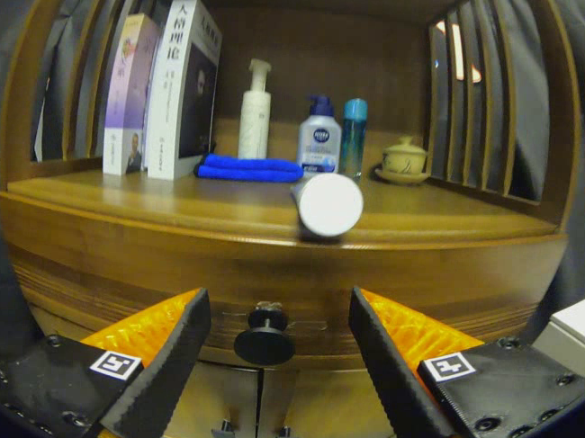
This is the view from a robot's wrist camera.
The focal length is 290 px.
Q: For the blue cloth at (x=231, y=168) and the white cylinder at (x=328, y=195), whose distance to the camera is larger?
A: The blue cloth lies farther out.
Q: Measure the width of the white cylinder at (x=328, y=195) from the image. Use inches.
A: Approximately 1.5 inches.
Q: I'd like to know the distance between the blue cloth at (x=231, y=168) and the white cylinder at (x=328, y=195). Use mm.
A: It comes to 220 millimetres.
